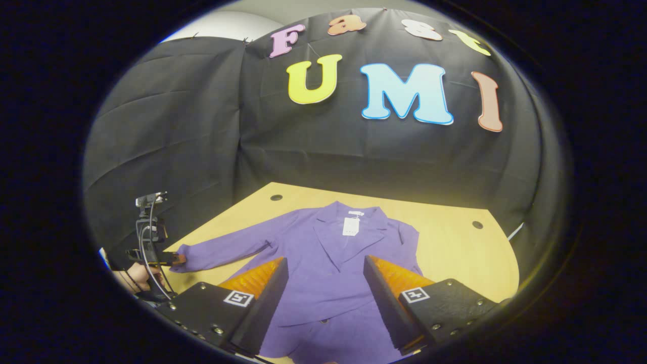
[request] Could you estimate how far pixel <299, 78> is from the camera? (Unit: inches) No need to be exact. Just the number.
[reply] 25
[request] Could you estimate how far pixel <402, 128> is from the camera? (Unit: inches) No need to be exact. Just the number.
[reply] 21
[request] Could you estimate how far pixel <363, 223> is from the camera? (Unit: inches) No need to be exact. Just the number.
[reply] 19
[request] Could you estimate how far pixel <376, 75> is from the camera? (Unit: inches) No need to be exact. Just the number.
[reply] 19
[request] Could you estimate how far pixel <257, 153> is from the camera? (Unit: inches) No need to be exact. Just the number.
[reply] 36
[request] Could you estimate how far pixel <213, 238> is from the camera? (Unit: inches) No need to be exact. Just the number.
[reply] 15
